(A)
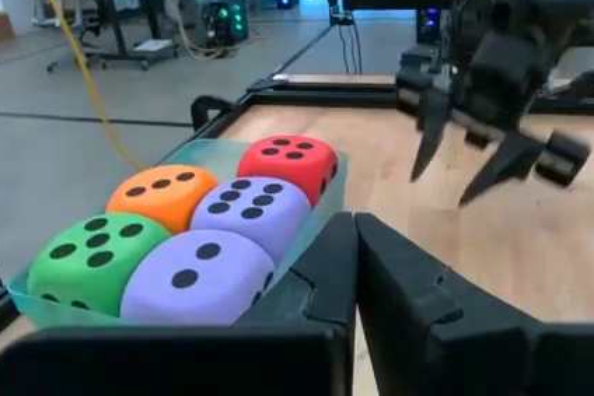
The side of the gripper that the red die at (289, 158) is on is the left.
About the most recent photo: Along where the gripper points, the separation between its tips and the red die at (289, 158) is 289 mm.
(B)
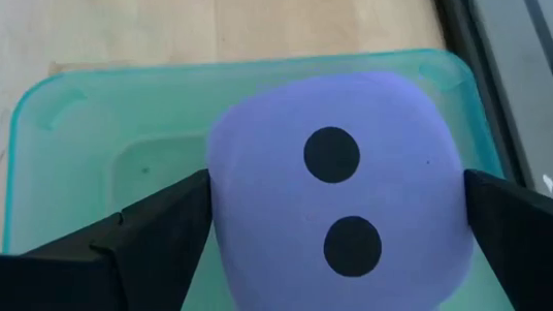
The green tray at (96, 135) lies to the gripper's left.
